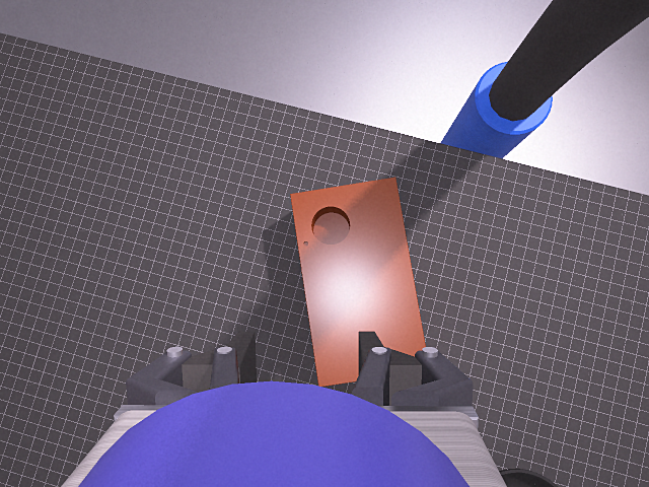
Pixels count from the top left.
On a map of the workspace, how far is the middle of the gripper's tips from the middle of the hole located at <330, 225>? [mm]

approx. 98 millimetres

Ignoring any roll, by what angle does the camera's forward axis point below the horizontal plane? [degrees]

approx. 83°

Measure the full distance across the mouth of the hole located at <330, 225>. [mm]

approx. 40 millimetres

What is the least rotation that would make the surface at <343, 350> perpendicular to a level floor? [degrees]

approx. 90°

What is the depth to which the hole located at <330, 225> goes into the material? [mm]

approx. 35 millimetres

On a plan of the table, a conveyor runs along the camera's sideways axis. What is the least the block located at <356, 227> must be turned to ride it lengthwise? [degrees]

approx. 81°

